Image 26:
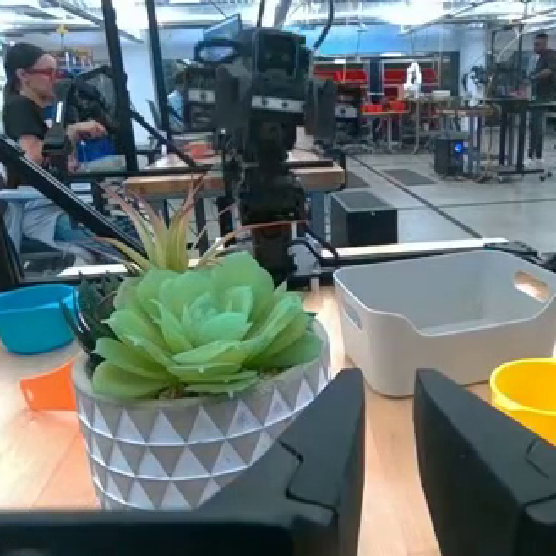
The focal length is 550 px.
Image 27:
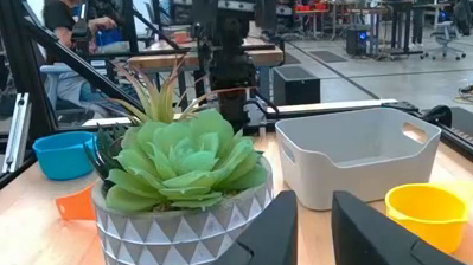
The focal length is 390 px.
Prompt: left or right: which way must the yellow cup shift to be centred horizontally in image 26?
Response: left

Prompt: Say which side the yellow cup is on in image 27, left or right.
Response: right

